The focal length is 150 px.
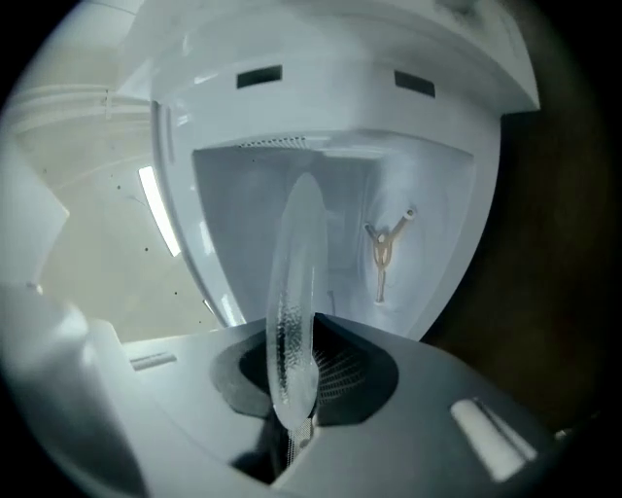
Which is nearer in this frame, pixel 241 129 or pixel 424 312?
pixel 241 129

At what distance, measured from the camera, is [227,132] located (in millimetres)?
63

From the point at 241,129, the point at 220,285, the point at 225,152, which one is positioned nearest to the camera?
the point at 241,129

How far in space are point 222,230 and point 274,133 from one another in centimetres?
7.6

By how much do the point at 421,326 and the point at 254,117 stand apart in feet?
0.727

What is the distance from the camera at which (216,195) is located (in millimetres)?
91

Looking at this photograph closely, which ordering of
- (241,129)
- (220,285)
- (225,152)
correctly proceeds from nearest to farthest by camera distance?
1. (241,129)
2. (225,152)
3. (220,285)

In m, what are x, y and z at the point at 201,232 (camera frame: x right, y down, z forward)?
(-0.078, -0.009, 0.090)

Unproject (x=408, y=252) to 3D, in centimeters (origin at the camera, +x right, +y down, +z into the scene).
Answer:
(12.2, 0.8, 16.3)

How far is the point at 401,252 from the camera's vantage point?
0.586ft

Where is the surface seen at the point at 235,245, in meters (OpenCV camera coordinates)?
(-0.064, 0.000, 0.118)

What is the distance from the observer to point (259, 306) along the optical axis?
0.161m

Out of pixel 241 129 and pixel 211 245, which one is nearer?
pixel 241 129

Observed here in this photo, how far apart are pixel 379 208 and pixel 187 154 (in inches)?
10.02

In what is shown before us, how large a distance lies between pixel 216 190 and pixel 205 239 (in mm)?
36

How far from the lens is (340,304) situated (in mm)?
322

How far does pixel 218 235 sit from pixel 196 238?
0.65 inches

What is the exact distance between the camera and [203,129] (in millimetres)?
59

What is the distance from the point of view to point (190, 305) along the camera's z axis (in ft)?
8.377

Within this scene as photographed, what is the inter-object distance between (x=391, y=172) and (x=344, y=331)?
21.0 cm

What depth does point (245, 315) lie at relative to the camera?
136 mm

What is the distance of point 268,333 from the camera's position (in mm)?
76
